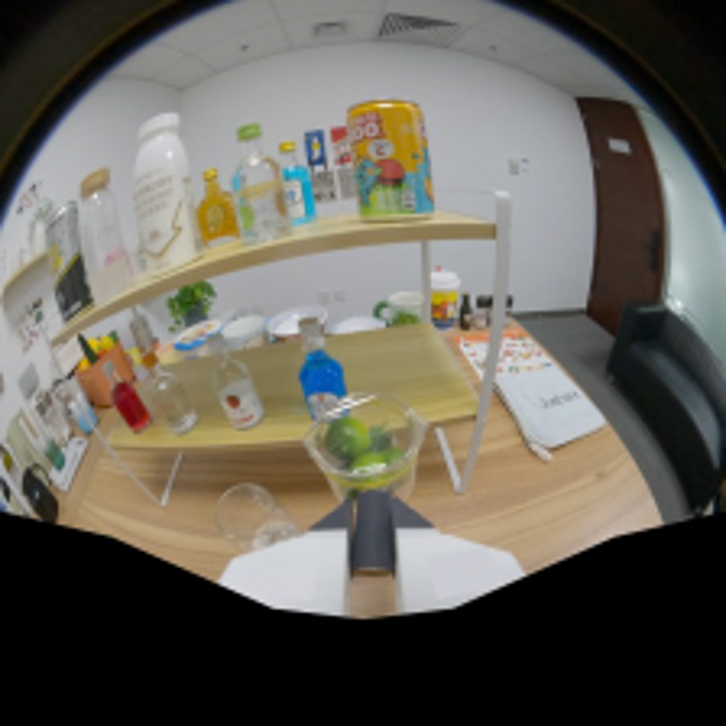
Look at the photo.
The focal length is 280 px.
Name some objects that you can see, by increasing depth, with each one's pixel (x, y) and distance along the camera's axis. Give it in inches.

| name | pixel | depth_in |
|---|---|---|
| yellow beverage can | [387, 137] | 5.2 |
| clear glass bottle | [257, 179] | 5.8 |
| clear glass bottle | [231, 380] | 9.3 |
| blue liquid bottle | [322, 384] | 9.4 |
| blue liquid bottle | [299, 199] | 9.5 |
| clear glass bottle | [170, 397] | 9.5 |
| yellow liquid bottle | [215, 215] | 9.6 |
| red liquid bottle | [124, 397] | 9.6 |
| clear drinking glass | [247, 513] | 10.0 |
| wooden two-tier shelf | [413, 364] | 13.0 |

